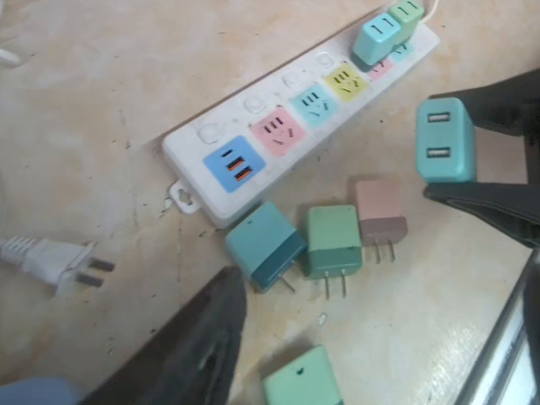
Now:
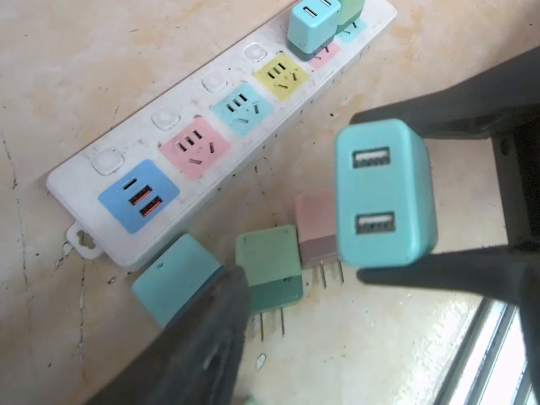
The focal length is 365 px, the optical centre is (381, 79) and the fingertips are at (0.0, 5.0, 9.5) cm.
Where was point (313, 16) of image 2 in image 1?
[379, 34]
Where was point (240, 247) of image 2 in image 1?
[312, 217]
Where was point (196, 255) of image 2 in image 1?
[277, 219]
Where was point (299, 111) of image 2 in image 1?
[358, 113]
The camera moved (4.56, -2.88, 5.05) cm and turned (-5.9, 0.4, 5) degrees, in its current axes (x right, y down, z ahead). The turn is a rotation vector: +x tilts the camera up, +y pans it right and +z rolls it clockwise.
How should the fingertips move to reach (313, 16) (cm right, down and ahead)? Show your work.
Match in image 1: (379, 34)
Lens distortion: small
With the camera's turn undone = (379, 34) rotated by (5.9, -0.4, -5) degrees = (371, -4)
Parallax in x = 371 − 313 = 58 px
Pixels from centre = 371 − 381 = -10 px
Depth = (focal length × move right − pixels from centre × move ahead) ÷ parallax = (365 × 4.56 − (-10) × 5.05) ÷ 58 = (1664.4 − (-50.5)) ÷ 58 = 1714.9 ÷ 58 = 29.6 cm
Right of the camera ≈ -5.5 cm
Down from the camera ≈ -4.7 cm
Offset = (right, down, depth) − fingertips = (-5.5, -4.7, 29.6) − (0.0, 5.0, 9.5) = (-5.5, -9.7, 20.1) cm
Would closing now pinch that exact spot? no
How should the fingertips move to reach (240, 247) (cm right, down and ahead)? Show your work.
Match in image 1: (312, 217)
Lens distortion: small
With the camera's turn undone = (312, 217) rotated by (5.9, -0.4, -5) degrees = (322, 181)
Parallax in x = 322 − 240 = 82 px
Pixels from centre = 322 − 381 = -59 px
Depth = (focal length × move right − pixels from centre × move ahead) ÷ parallax = (365 × 4.56 − (-59) × 5.05) ÷ 82 = (1664.4 − (-297.95)) ÷ 82 = 1962.35 ÷ 82 = 23.9 cm
Right of the camera ≈ -9.3 cm
Down from the camera ≈ 10.3 cm
Offset = (right, down, depth) − fingertips = (-9.3, 10.3, 23.9) − (0.0, 5.0, 9.5) = (-9.3, 5.3, 14.4) cm
Would closing now pinch that exact spot? no
